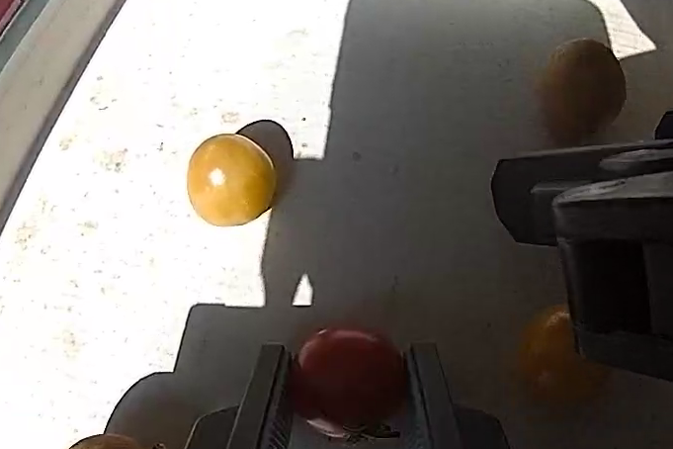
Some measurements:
Tracing a straight line with your finger from the small red tomato at (351, 376) toward the small round orange-yellow fruit at (230, 170), do you move right or left?
[1] left
[2] right
1
If the items were listed from top to bottom as they appear in the image, would the small red tomato at (351, 376) come after the small round orange-yellow fruit at (230, 170)?
[1] yes
[2] no
1
If you slide a card upward over the picture from the bottom, which of the small round orange-yellow fruit at (230, 170) or the small red tomato at (351, 376) disappears later?
[1] the small red tomato
[2] the small round orange-yellow fruit
2
To shove the small round orange-yellow fruit at (230, 170) toward the middle of the image, which side of it do you press on, left or right?
[1] right
[2] left
2
